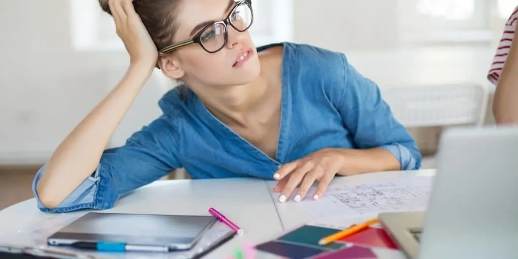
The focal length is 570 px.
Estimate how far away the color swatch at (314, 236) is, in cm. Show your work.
Edge pixels: (282, 235), (345, 246)
Real size parallel to the image plane: about 8.6 cm
Apparent size = sqrt((345 - 282)^2 + (246 - 235)^2) = 64 px
Depth = focal length * real size / apparent size = 570 * 8.6 / 64 = 76.6 cm
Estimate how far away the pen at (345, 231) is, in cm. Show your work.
Edge pixels: (318, 243), (378, 220)
Real size parallel to the image plane: about 8.6 cm
Apparent size = sqrt((378 - 318)^2 + (243 - 220)^2) = 64 px
Depth = focal length * real size / apparent size = 570 * 8.6 / 64 = 76.6 cm
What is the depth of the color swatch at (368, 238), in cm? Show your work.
Edge pixels: (338, 240), (398, 247)
Real size parallel to the image plane: about 8.0 cm
Apparent size = sqrt((398 - 338)^2 + (247 - 240)^2) = 60 px
Depth = focal length * real size / apparent size = 570 * 8.0 / 60 = 76.0 cm
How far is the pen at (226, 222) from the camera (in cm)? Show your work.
Edge pixels: (208, 208), (243, 233)
Real size parallel to the image plane: about 6.5 cm
Apparent size = sqrt((243 - 208)^2 + (233 - 208)^2) = 43 px
Depth = focal length * real size / apparent size = 570 * 6.5 / 43 = 86.2 cm
